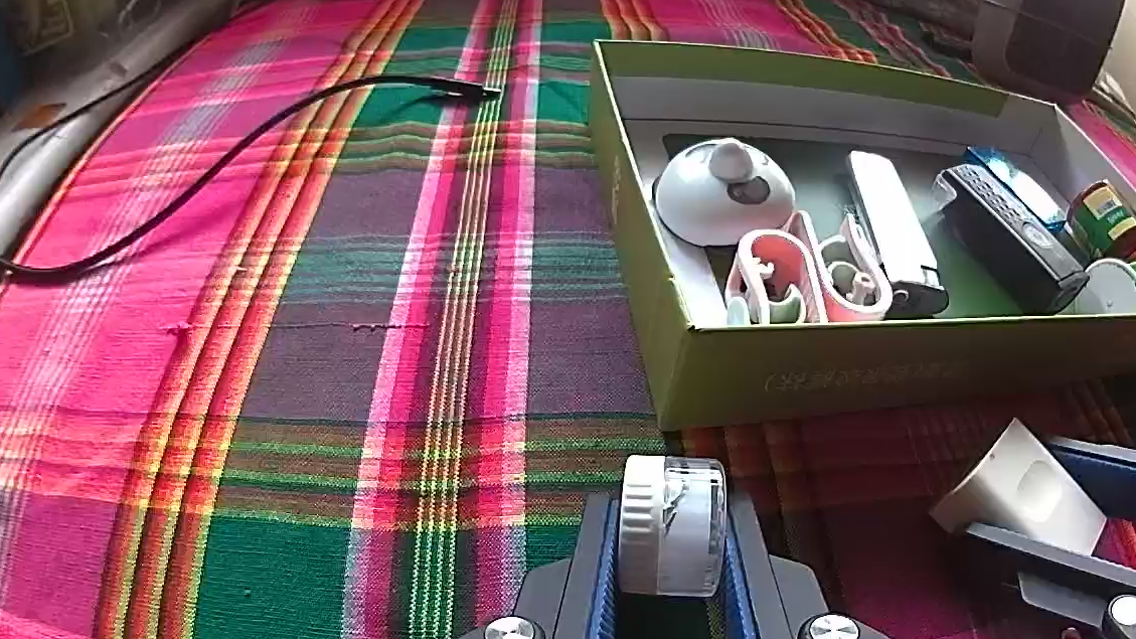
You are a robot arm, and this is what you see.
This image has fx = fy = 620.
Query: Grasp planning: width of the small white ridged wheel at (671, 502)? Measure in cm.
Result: Approx. 2 cm
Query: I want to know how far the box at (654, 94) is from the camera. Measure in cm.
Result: Approx. 23 cm
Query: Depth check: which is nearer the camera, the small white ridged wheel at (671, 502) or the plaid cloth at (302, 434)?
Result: The small white ridged wheel
